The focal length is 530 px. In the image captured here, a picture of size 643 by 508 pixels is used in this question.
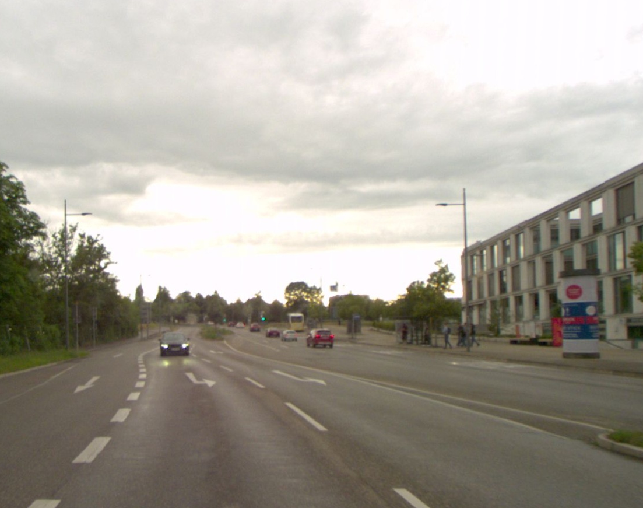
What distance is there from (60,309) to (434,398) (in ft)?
130

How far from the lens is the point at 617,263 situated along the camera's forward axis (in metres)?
56.4

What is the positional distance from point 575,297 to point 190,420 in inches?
918

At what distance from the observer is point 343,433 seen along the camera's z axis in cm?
808

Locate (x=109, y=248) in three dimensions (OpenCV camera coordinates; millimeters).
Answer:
(-24174, -843, 57019)

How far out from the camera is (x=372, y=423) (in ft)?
29.8

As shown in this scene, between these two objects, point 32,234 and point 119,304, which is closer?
point 32,234

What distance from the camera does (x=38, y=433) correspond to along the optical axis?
25.8ft

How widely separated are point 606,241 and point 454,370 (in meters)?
39.9

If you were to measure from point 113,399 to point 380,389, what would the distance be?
7054 millimetres

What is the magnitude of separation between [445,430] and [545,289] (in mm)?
64276

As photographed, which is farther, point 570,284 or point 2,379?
point 570,284

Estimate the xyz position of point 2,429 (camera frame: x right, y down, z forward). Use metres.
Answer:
(-5.65, 3.06, 8.10)

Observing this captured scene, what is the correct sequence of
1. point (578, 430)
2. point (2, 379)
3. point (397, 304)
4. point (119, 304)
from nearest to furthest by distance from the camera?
point (578, 430), point (2, 379), point (119, 304), point (397, 304)

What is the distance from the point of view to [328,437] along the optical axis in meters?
7.83

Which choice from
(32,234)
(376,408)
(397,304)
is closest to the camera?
(376,408)

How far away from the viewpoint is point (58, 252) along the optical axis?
175 feet

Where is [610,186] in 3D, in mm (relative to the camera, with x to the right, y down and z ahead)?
(24923, -5476, 57511)

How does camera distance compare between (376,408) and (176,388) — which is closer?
(376,408)

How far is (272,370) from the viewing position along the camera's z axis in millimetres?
19911

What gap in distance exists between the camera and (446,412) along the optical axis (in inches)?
426

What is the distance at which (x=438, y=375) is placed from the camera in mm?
20247

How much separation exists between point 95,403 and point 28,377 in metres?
8.89
